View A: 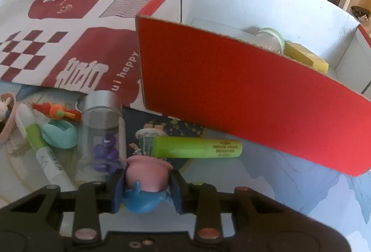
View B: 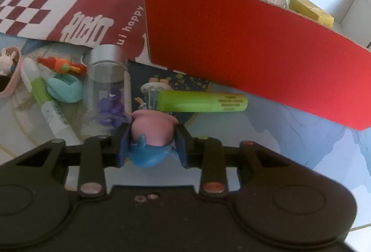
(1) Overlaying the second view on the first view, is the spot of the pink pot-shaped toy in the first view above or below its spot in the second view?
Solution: below
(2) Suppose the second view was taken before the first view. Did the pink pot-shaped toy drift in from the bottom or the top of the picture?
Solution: the top
